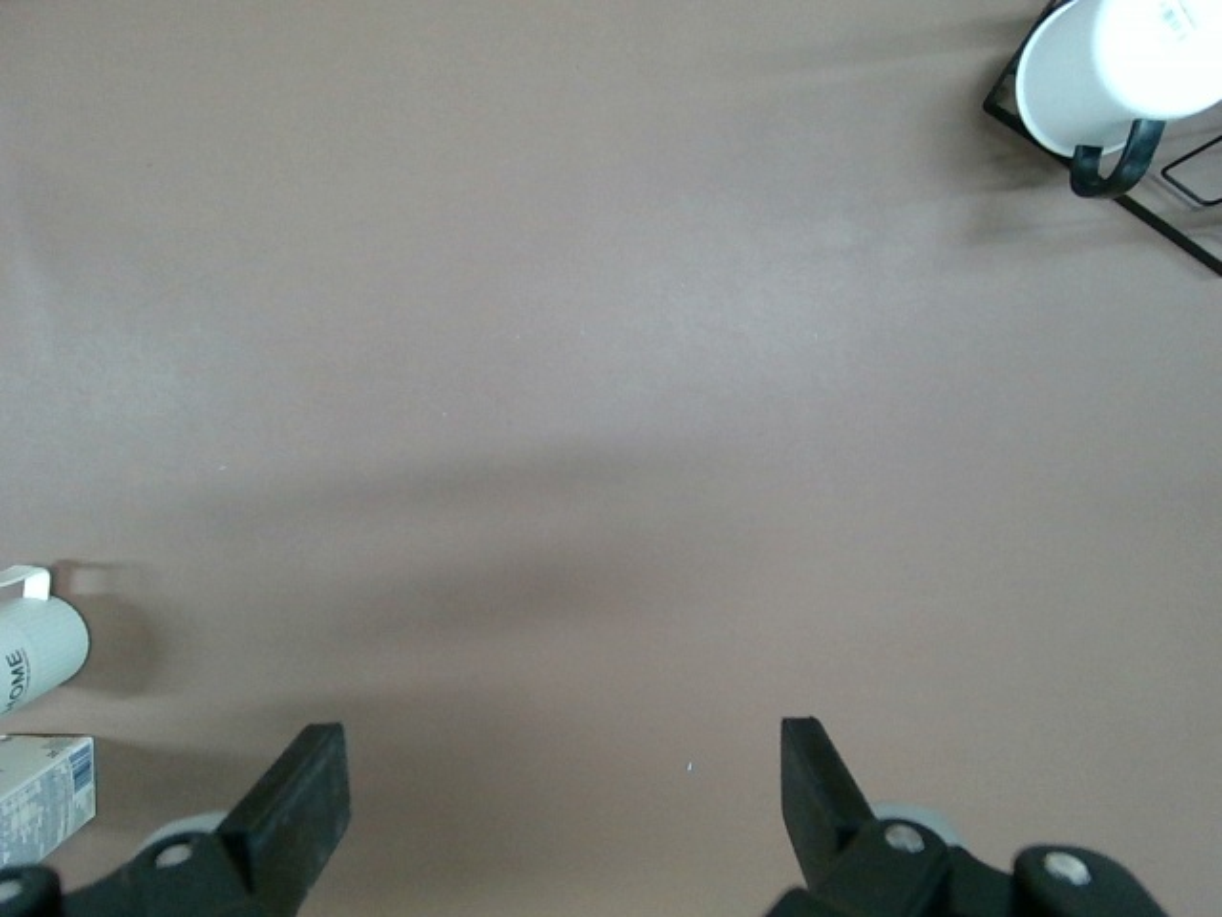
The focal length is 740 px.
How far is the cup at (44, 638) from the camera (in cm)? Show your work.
Actual size ≈ 9.4 cm
Endpoints: (44, 570), (44, 692)
Apparent size = 692 − 570 = 122 px
Depth = focal length × actual size ÷ apparent size = 740 × 9.4 ÷ 122 = 57.0 cm
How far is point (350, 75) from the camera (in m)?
0.54
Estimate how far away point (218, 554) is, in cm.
58.5
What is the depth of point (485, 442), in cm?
56.8
